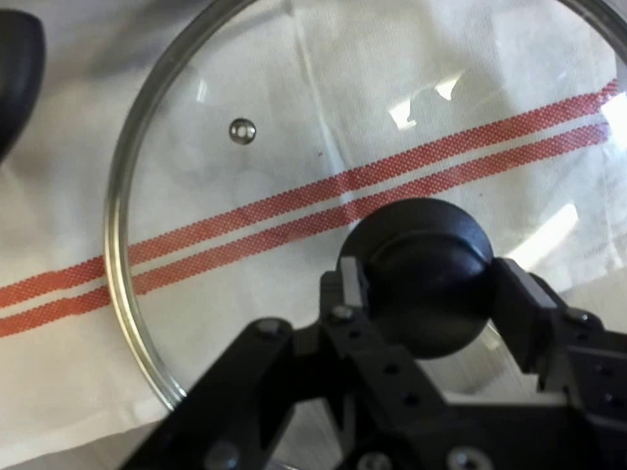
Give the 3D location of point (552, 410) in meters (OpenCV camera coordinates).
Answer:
(0.048, 0.035, 0.093)

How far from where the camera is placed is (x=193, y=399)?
0.095 meters

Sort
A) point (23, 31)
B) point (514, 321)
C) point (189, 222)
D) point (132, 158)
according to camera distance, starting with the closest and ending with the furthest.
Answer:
point (23, 31), point (514, 321), point (132, 158), point (189, 222)

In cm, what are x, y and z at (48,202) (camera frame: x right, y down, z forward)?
(-12.2, -1.5, 22.8)

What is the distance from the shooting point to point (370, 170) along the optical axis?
0.229m

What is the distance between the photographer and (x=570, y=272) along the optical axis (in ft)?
0.800

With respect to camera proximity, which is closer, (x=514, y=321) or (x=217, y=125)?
(x=514, y=321)

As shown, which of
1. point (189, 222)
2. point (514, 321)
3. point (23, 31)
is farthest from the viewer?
point (189, 222)

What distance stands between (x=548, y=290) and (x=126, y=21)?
199 mm

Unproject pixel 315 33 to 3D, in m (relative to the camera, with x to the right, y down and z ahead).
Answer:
(0.001, -0.089, 0.213)

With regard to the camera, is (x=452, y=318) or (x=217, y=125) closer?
(x=452, y=318)

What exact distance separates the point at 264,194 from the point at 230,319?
0.067 meters

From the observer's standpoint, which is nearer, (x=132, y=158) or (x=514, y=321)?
(x=514, y=321)

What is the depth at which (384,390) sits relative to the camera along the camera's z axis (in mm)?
90

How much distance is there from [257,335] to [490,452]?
0.059 m

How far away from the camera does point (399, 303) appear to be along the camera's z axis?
160mm

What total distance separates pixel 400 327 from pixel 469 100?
12.1cm

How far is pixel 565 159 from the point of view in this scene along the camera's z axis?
0.229m

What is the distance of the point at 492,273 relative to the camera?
163 mm

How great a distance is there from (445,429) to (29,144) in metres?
0.219

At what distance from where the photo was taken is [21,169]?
0.223 m

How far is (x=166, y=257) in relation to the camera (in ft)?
0.776

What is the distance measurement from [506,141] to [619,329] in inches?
4.91
